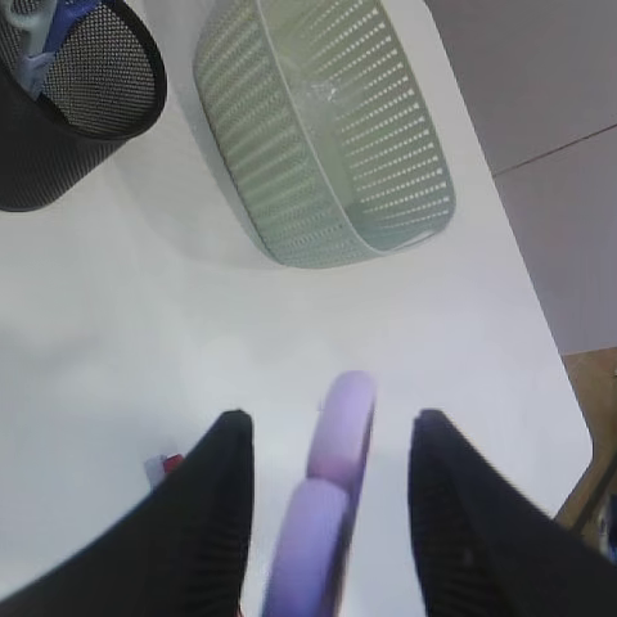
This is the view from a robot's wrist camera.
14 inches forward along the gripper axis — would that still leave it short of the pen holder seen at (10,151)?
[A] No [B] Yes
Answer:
A
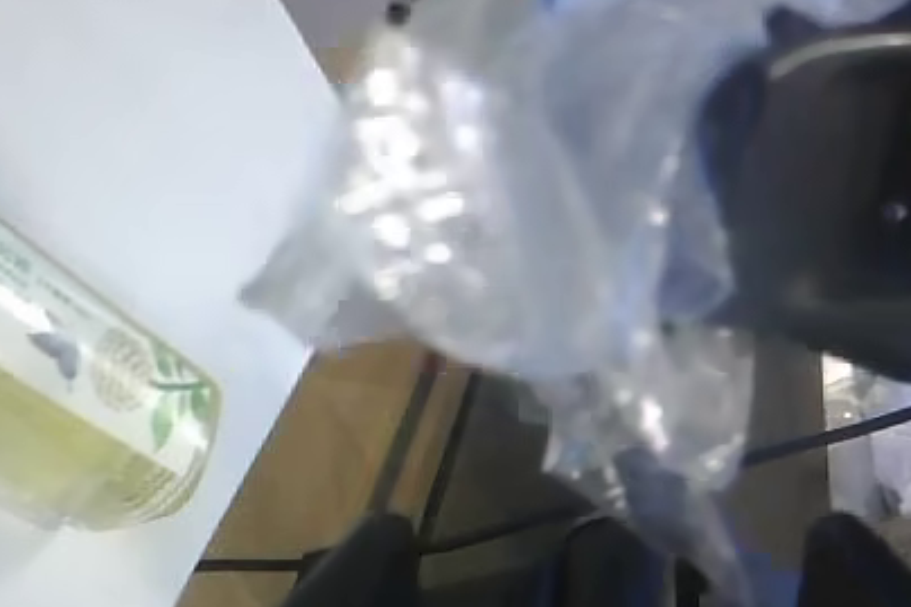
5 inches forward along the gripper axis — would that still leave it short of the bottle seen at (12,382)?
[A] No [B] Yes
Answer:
B
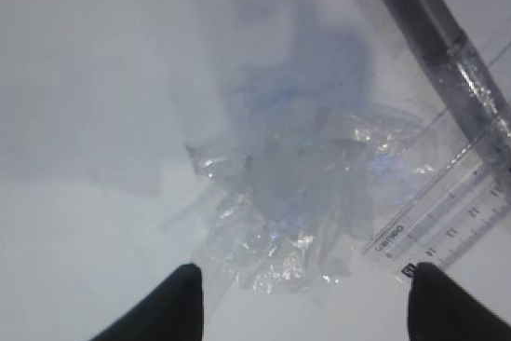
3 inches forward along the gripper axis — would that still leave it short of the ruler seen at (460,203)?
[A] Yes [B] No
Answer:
B
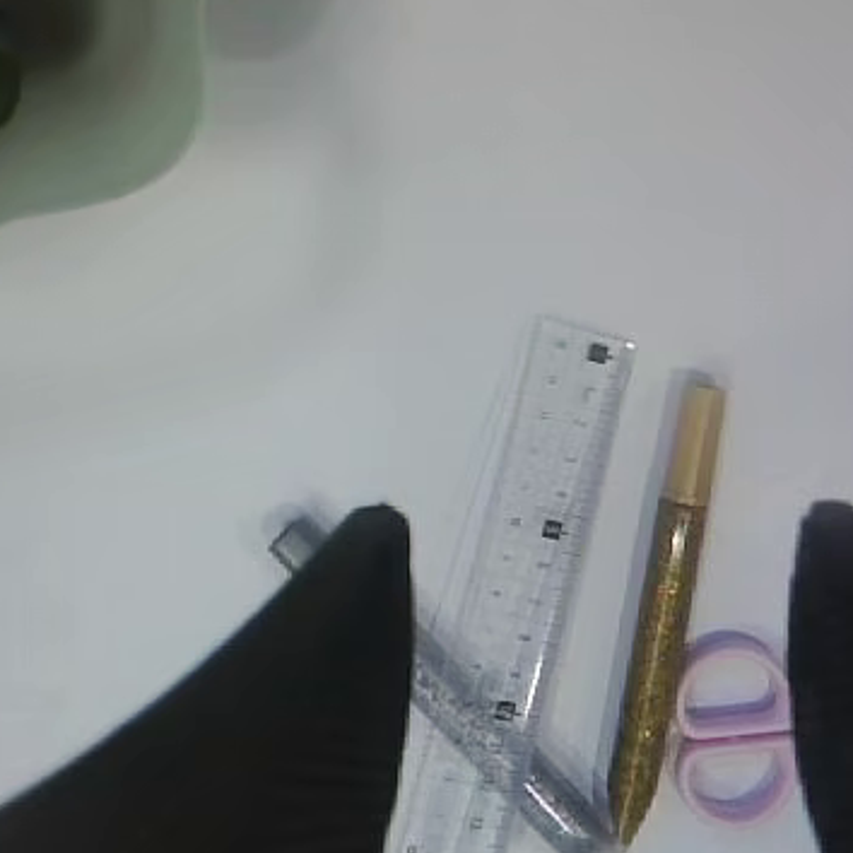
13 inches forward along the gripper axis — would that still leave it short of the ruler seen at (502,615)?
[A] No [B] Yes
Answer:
A
